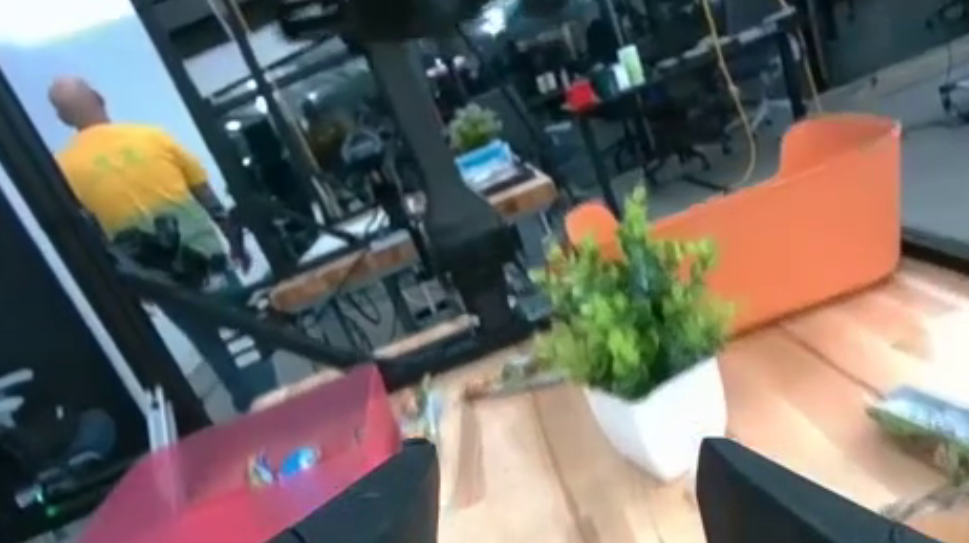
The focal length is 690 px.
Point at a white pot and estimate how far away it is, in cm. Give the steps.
Pixel: (655, 426)
Endpoints: (608, 439), (726, 410)
Size in the image = √((726 - 608)² + (439 - 410)²) = 122 px
True size ≈ 7.8 cm
Depth = focal length · true size / size in the image = 690 · 7.8 / 122 = 44.1 cm
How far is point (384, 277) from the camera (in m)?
1.76
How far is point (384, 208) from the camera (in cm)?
182.5
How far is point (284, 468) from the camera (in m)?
0.65
